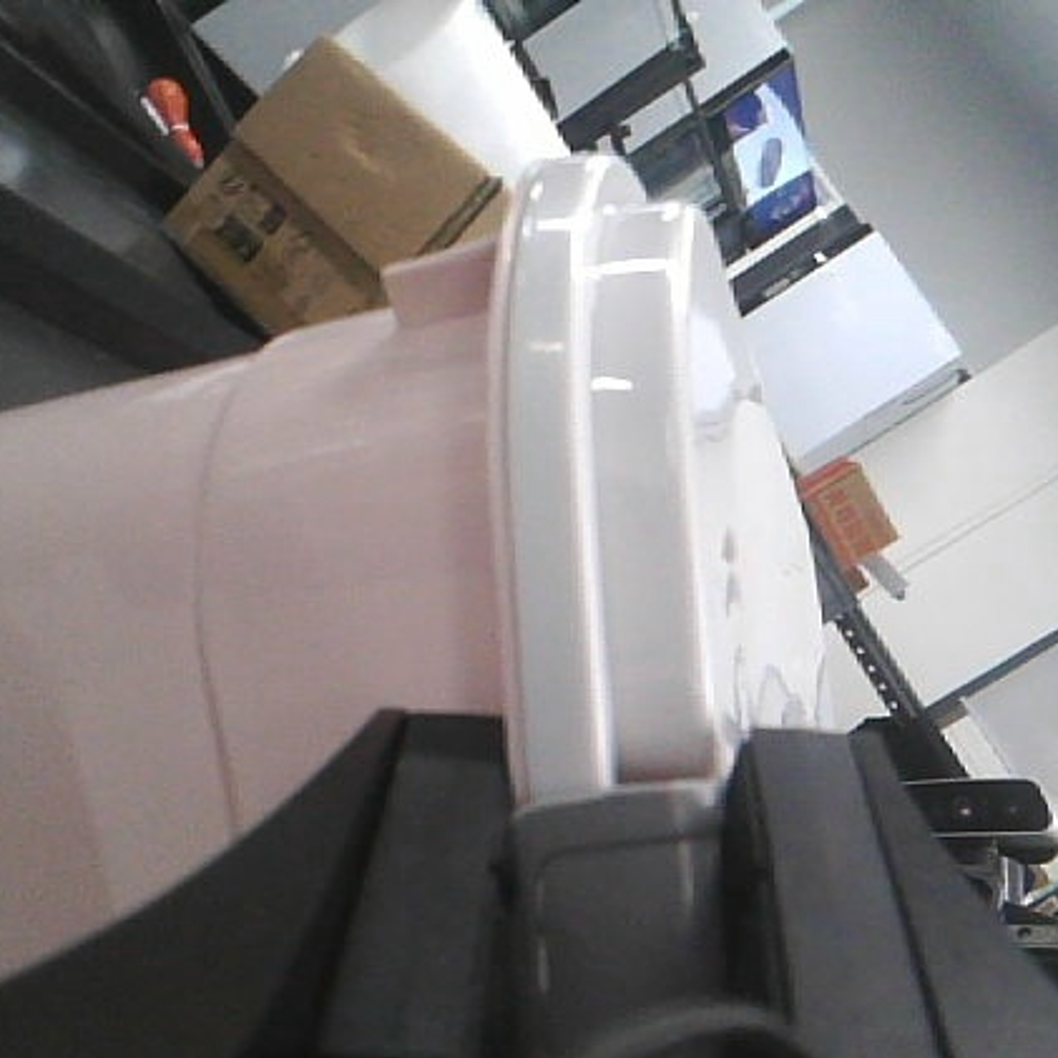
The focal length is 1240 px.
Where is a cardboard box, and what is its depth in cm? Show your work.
Location: (332, 187)
Edge pixels: (250, 312), (420, 116)
Span in the image = sqrt((420 - 250)^2 + (312 - 116)^2) = 259 px
Actual span: about 23.3 cm
Distance = focal length * actual span / span in the image = 1240 * 23.3 / 259 = 111.6 cm
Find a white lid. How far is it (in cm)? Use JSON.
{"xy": [662, 616], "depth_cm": 10.6}
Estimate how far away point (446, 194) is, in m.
1.105
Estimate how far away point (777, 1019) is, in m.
0.078
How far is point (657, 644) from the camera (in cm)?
10.5
